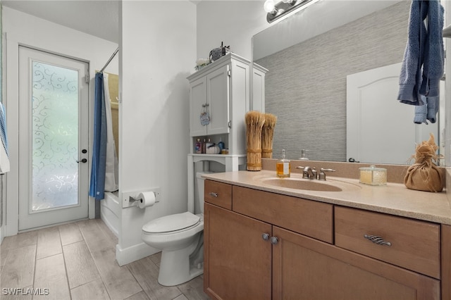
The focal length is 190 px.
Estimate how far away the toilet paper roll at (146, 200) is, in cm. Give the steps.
Edge pixels: (136, 199), (155, 199)
Actual size ≈ 18.0 cm
Size in the image = 155 - 136 = 19 px
Distance = focal length × actual size / size in the image = 190 × 18.0 / 19 = 180.0 cm
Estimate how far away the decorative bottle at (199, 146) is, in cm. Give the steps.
Edge pixels: (198, 137), (198, 153)
Actual size ≈ 16.9 cm
Size in the image = 153 - 137 = 16 px
Distance = focal length × actual size / size in the image = 190 × 16.9 / 16 = 200.7 cm
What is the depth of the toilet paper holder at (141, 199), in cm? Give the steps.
Edge pixels: (122, 201), (160, 196)
Actual size ≈ 36.3 cm
Size in the image = √((160 - 122)² + (201 - 196)²) = 38 px
Distance = focal length × actual size / size in the image = 190 × 36.3 / 38 = 181.5 cm
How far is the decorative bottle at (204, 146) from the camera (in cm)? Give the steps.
Edge pixels: (204, 138), (203, 153)
Actual size ≈ 15.9 cm
Size in the image = √((204 - 203)² + (153 - 138)²) = 15 px
Distance = focal length × actual size / size in the image = 190 × 15.9 / 15 = 201.4 cm
